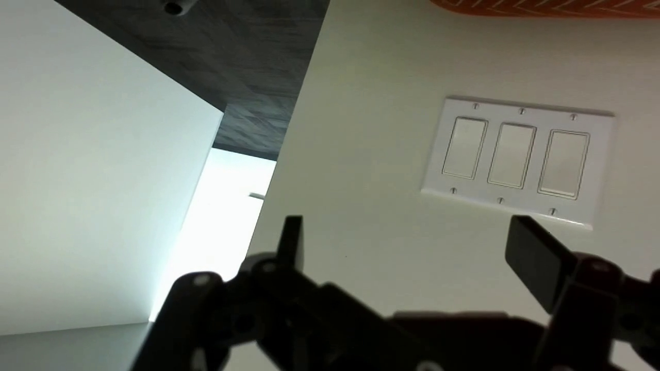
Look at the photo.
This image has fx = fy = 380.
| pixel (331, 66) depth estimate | 0.50 m. |
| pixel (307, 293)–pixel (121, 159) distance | 3.92 m. |
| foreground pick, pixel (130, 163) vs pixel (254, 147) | Pixel (130, 163). |
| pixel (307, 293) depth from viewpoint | 0.10 m. |
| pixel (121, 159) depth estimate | 3.49 m. |
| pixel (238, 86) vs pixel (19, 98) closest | Pixel (19, 98). |
